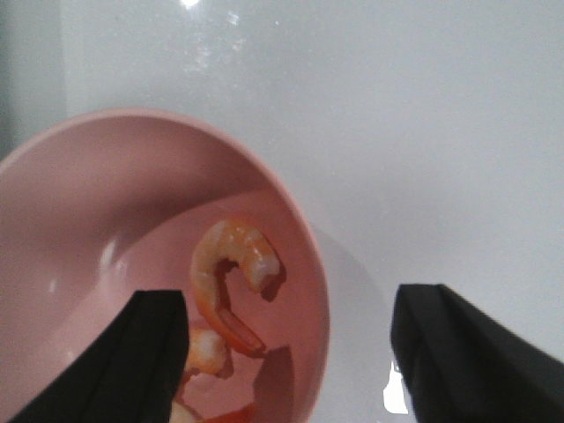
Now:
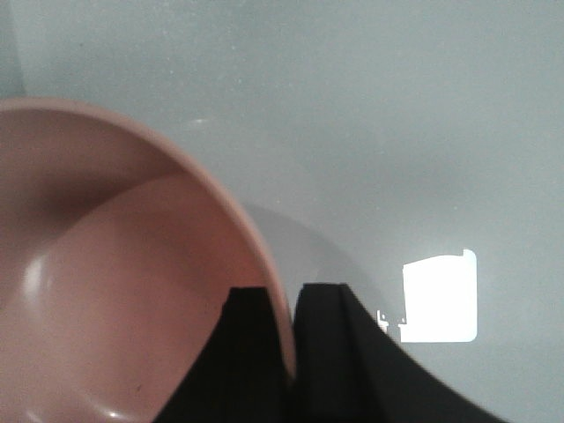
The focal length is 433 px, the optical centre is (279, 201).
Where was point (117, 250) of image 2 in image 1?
[129, 171]
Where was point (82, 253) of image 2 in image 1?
[98, 173]
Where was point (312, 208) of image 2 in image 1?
[306, 159]
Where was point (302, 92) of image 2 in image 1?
[301, 57]
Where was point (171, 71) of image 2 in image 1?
[188, 38]
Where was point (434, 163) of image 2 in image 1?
[416, 119]
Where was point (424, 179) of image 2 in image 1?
[407, 133]
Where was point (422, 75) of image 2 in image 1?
[405, 44]
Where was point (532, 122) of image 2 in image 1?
[501, 84]
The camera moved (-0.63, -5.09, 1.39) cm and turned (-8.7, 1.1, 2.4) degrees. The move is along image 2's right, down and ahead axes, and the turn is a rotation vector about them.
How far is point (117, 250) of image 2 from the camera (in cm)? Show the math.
Match in image 1: (129, 171)
Lens distortion: small
Corrected for the turn = (129, 171) rotated by (8.7, -1.1, -2.4) degrees = (114, 110)
Parallax in y = 110 - 250 = -140 px
Pixels from centre = 110 - 201 = -91 px
Depth = (focal length × move down - pixels from centre × move ahead) / parallax = (433 × (-5.09) - (-91) × 1.39) / (-140) = (-2203.97 - (-126.49)) / (-140) = -2077.48 / (-140) = 14.8 cm
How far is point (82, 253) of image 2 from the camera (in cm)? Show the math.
Match in image 1: (98, 173)
Lens distortion: small
Corrected for the turn = (98, 173) rotated by (8.7, -1.1, -2.4) degrees = (82, 113)
Parallax in y = 113 - 253 = -140 px
Pixels from centre = 113 - 201 = -88 px
Depth = (focal length × move down - pixels from centre × move ahead) / parallax = (433 × (-5.09) - (-88) × 1.39) / (-140) = (-2203.97 - (-122.32)) / (-140) = -2081.65 / (-140) = 14.9 cm
